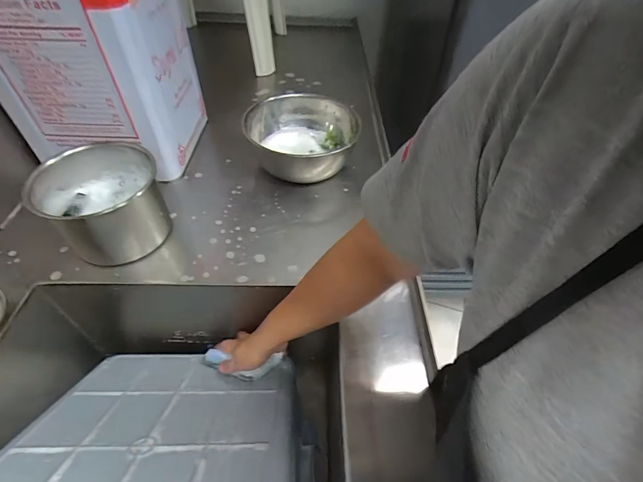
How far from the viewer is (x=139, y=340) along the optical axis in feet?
1.948

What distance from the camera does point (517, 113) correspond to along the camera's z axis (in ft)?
0.492

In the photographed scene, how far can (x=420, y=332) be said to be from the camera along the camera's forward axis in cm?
44.8

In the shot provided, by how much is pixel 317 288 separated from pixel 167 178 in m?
0.394

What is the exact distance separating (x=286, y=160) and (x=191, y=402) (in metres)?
0.383

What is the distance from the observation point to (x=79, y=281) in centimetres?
48.3

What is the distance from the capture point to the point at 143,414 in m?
0.430

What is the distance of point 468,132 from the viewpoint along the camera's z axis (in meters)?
0.175

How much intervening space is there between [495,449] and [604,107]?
157 mm

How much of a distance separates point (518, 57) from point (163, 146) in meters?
0.565

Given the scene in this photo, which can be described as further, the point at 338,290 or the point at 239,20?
the point at 239,20

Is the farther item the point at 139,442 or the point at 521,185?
the point at 139,442

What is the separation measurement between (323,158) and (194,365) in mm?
395

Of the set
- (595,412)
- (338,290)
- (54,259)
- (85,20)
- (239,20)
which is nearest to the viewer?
(595,412)

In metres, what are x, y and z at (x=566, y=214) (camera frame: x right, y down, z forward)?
(0.100, -0.011, 0.142)

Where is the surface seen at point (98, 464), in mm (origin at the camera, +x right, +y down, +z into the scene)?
(-229, 229, 354)

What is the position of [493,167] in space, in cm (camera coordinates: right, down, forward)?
(8.3, -3.6, 16.7)

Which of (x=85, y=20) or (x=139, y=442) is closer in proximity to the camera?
(x=139, y=442)

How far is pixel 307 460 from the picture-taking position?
556 mm

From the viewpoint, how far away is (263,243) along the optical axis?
0.532 meters

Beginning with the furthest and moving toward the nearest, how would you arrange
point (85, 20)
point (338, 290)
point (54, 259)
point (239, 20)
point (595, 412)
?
point (239, 20), point (54, 259), point (85, 20), point (338, 290), point (595, 412)

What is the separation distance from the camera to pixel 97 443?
0.382 metres

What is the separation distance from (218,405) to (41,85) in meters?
0.514
